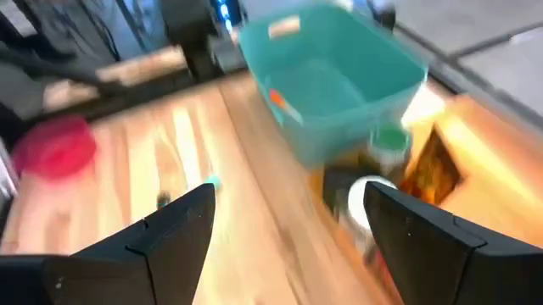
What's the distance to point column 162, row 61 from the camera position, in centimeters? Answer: approx. 64.2 cm
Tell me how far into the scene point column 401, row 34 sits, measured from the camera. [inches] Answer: approx. 82.7 in
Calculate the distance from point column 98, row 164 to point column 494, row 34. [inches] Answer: approx. 99.9 in
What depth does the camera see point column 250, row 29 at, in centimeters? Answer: approx. 47.2 cm
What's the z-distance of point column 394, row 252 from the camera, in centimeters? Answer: approx. 8.7 cm
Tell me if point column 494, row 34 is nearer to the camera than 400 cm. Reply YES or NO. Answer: YES
